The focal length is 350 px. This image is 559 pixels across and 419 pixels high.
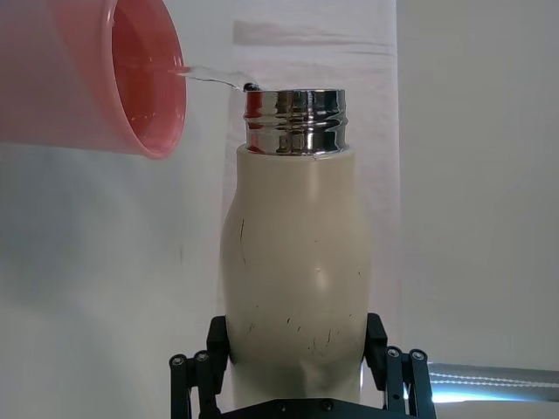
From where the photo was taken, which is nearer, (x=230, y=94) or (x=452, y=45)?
(x=230, y=94)

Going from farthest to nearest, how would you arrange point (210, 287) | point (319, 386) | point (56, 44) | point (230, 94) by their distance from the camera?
point (230, 94)
point (210, 287)
point (319, 386)
point (56, 44)

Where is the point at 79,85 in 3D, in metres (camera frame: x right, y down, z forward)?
(-0.067, -0.042, 0.112)

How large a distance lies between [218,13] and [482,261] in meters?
0.719

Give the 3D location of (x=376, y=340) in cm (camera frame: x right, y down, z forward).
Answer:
(4.2, 5.6, 15.3)

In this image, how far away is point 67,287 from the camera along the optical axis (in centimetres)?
20.5

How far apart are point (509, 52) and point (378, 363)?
82.9 cm

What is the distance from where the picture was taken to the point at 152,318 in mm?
319

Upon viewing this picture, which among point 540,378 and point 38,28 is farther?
point 540,378

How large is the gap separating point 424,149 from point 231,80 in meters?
0.438

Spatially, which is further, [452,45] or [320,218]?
[452,45]

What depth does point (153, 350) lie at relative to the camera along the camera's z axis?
322 millimetres

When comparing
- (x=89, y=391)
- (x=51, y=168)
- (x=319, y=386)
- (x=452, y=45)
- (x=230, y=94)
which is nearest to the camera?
(x=319, y=386)

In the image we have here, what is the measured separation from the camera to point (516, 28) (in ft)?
2.359

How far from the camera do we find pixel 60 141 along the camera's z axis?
0.137m

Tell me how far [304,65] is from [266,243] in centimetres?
59.5

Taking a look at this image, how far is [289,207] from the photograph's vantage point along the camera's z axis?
0.418 ft

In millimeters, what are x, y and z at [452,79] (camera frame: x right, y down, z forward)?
(364, -291, 734)

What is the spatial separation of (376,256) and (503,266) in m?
0.370

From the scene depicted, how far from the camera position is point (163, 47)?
0.513 feet

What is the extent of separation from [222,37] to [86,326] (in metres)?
0.477

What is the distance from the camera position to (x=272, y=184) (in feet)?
0.417

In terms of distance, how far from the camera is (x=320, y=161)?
0.124 metres
